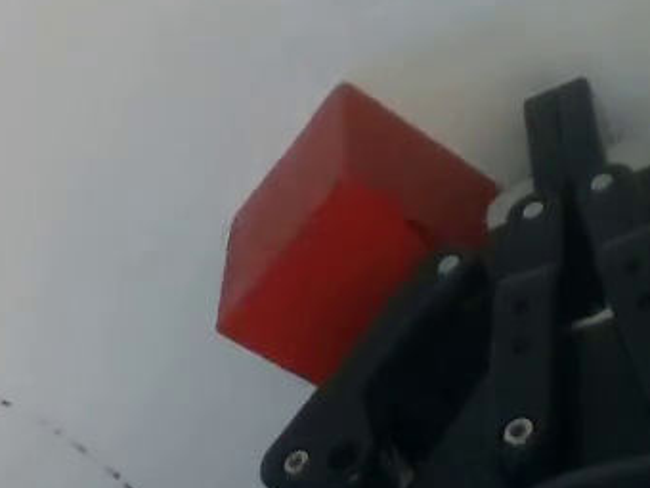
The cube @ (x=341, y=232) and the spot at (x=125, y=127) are 73 millimeters apart.
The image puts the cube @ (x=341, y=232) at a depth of 239 millimeters.
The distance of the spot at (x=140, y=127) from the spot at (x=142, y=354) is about 69 millimeters.
